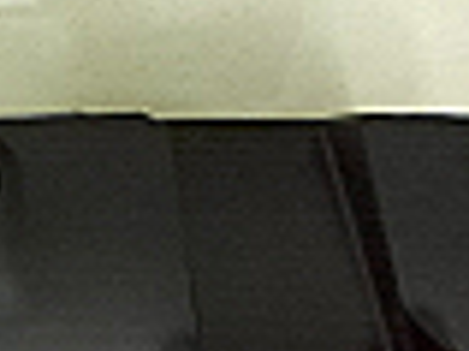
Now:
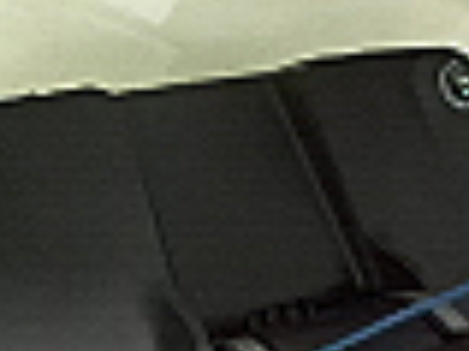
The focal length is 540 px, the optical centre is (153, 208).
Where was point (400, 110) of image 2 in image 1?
[458, 179]
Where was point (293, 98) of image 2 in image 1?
[345, 149]
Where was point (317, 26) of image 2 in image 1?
[370, 69]
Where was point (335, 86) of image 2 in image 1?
[392, 145]
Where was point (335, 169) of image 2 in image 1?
[382, 234]
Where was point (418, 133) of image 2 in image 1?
out of view
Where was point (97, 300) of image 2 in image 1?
[117, 345]
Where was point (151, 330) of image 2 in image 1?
out of view
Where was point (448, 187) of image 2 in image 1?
out of view
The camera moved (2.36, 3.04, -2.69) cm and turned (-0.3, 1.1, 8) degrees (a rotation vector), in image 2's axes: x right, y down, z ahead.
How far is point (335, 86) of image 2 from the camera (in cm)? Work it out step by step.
Same point in image 1: (392, 145)
Lens distortion: small
Corrected for the turn = (392, 145) rotated by (0.3, -1.1, -8) degrees = (369, 111)
Disparity in x = 369 - 335 = 34 px
Pixels from centre = 369 - 153 = 216 px
Depth = (focal length × move right - pixels from centre × move ahead) / disparity = (540 × 2.36 - 216 × (-2.69)) / 34 = (1274.4 - (-581.04)) / 34 = 1855.44 / 34 = 54.6 cm
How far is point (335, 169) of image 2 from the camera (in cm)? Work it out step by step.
Same point in image 1: (382, 234)
Lens distortion: small
Corrected for the turn = (382, 234) rotated by (0.3, -1.1, -8) degrees = (371, 200)
Disparity in x = 371 - 335 = 36 px
Pixels from centre = 371 - 153 = 218 px
Depth = (focal length × move right - pixels from centre × move ahead) / disparity = (540 × 2.36 - 218 × (-2.69)) / 36 = (1274.4 - (-586.42)) / 36 = 1860.82 / 36 = 51.7 cm
